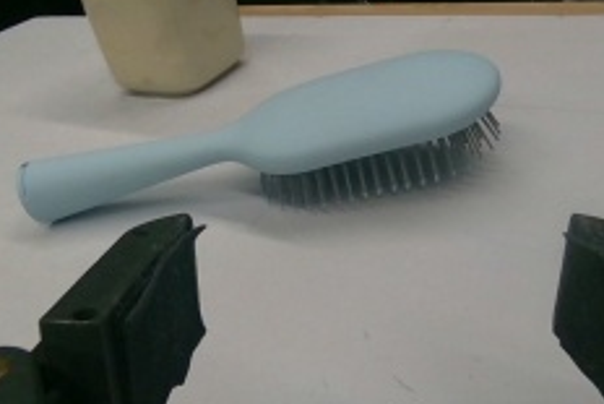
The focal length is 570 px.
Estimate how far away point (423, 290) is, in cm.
19.9
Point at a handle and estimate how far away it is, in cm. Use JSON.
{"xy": [74, 181], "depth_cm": 25.7}
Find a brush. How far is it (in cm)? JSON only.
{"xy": [373, 131], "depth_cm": 22.0}
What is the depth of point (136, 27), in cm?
35.4
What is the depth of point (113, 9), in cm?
35.3
